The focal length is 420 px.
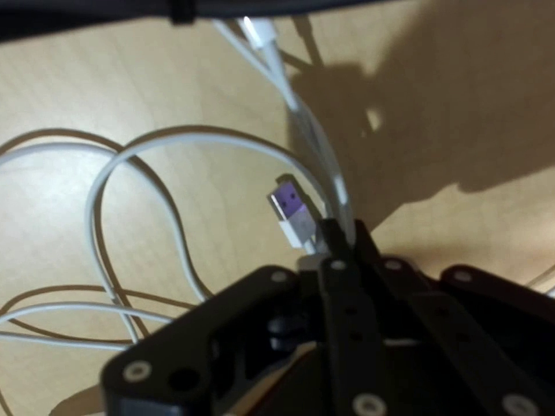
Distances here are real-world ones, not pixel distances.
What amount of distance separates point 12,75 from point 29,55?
10mm

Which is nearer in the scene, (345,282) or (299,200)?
(345,282)

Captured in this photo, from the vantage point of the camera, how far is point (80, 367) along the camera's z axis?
0.702 ft

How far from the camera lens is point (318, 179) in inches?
6.72

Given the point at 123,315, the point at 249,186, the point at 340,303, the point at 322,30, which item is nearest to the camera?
the point at 340,303

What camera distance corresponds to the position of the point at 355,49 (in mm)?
148

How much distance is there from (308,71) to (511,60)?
0.239 ft

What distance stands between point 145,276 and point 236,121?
0.08 metres

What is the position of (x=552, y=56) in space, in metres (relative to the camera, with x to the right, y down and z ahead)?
(0.098, -0.054, 0.154)

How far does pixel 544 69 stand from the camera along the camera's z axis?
0.512 feet

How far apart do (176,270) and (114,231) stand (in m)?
0.03

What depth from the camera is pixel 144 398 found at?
3.13 inches

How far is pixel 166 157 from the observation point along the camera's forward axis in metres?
0.16

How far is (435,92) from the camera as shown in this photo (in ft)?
0.52

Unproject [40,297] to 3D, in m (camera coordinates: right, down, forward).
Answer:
(-0.109, 0.041, 0.192)

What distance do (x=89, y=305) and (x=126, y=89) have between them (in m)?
0.10

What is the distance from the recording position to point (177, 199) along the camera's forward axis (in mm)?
172

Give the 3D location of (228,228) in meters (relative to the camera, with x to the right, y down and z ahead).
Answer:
(-0.021, 0.009, 0.179)

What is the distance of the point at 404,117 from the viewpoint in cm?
16.1

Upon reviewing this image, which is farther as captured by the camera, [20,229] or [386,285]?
[20,229]

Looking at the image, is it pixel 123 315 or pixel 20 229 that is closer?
pixel 20 229

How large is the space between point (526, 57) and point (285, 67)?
86 millimetres

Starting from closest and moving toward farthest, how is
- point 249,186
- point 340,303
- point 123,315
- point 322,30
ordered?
point 340,303
point 322,30
point 249,186
point 123,315
